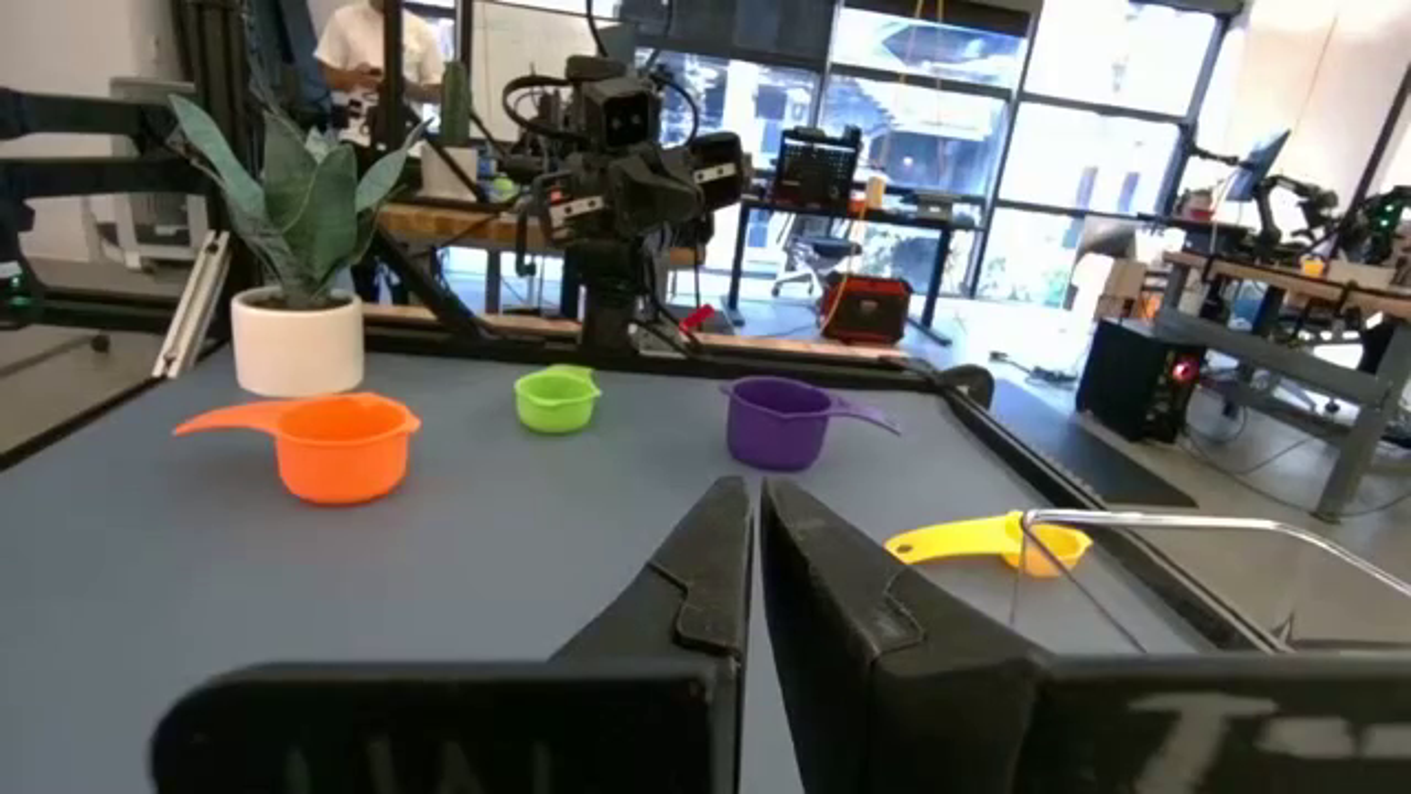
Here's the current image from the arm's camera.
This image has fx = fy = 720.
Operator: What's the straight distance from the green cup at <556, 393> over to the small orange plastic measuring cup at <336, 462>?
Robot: 8.4 inches
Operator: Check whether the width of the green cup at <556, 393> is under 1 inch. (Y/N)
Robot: N
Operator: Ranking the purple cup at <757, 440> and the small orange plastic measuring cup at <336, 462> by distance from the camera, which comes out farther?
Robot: the purple cup
